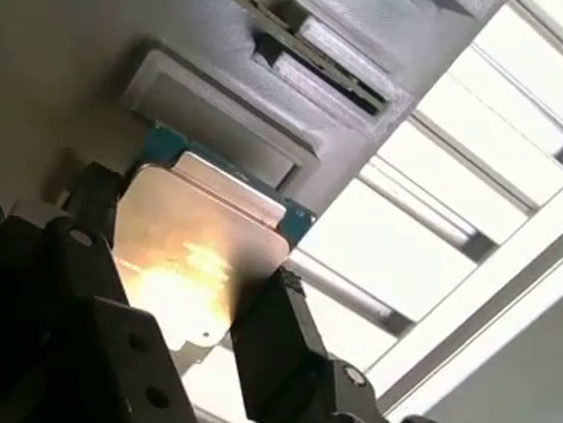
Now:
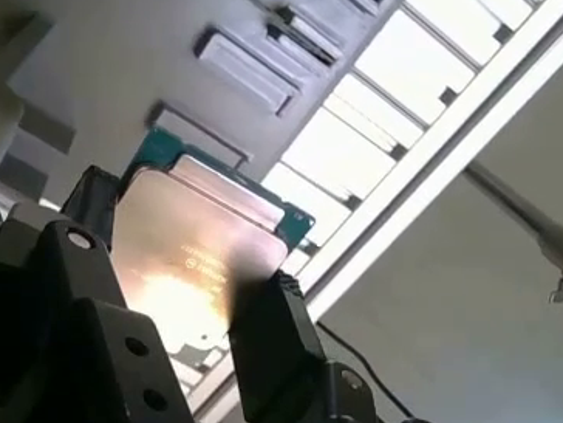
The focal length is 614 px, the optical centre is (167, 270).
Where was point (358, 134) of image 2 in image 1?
[414, 220]
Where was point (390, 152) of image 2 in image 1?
[463, 245]
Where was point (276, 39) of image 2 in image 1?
[270, 62]
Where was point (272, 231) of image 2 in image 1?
moved
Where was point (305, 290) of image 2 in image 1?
out of view
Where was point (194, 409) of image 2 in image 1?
out of view
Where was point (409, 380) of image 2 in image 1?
hidden
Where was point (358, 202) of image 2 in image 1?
[408, 323]
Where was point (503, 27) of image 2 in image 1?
out of view
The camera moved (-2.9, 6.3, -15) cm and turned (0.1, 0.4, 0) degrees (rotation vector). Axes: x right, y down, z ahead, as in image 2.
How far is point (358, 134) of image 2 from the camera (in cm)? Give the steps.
Same point in image 1: (414, 220)
Lens distortion: small
Without the rotation = (414, 220) rotated by (-0.1, -0.4, 0) degrees = (409, 221)
Shift in y = 221 - 134 = 87 px
Pixels from centre = 221 - 270 = -49 px
Depth = (focal length * move down - pixels from centre * move ahead) / shift = (614 * 6.3 - (-49) * (-15)) / 87 = (3868.2 - 735) / 87 = 3133.2 / 87 = 36.0 cm
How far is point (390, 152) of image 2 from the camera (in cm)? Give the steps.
Same point in image 1: (463, 245)
Lens distortion: small
Without the rotation = (463, 245) rotated by (-0.1, -0.4, 0) degrees = (458, 246)
Shift in y = 246 - 152 = 94 px
Pixels from centre = 246 - 270 = -24 px
Depth = (focal length * move down - pixels from centre * move ahead) / shift = (614 * 6.3 - (-24) * (-15)) / 94 = (3868.2 - 360) / 94 = 3508.2 / 94 = 37.3 cm
